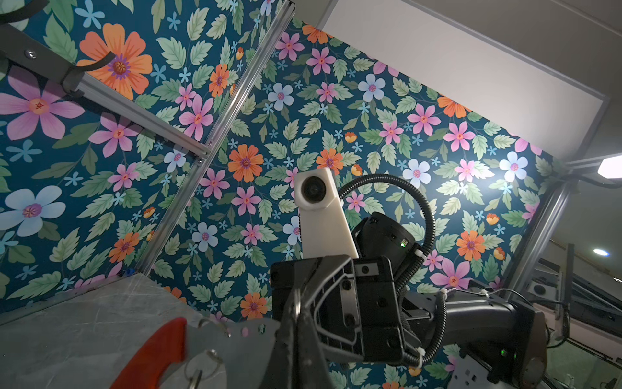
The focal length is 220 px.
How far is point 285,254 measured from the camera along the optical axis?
27.70 inches

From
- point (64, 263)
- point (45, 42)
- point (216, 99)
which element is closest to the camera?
point (45, 42)

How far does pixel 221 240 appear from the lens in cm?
71.2

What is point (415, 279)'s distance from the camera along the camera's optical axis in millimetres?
681

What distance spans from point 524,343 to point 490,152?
0.585 meters

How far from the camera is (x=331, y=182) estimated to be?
0.189 metres

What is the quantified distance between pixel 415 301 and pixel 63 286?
694 millimetres

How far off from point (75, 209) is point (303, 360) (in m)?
0.558

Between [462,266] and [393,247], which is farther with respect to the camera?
[462,266]

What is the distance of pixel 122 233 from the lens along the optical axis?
564 mm

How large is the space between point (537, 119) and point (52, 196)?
126.6 centimetres

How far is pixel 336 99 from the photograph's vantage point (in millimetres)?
717

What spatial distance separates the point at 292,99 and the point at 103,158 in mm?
524

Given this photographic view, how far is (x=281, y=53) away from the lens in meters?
0.738

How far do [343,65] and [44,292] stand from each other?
3.059 ft

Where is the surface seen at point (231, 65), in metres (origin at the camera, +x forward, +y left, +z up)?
(0.629, 0.193, 0.356)

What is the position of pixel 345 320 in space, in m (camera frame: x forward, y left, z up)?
(0.152, -0.033, -0.081)

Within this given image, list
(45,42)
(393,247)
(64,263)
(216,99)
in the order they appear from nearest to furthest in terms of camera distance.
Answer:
(393,247) → (45,42) → (64,263) → (216,99)

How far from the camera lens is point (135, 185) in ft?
1.726

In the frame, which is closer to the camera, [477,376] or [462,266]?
[477,376]

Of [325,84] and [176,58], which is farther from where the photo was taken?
[325,84]

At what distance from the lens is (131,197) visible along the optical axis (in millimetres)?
533

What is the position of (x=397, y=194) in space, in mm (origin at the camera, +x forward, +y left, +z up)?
(692, -316, 5)
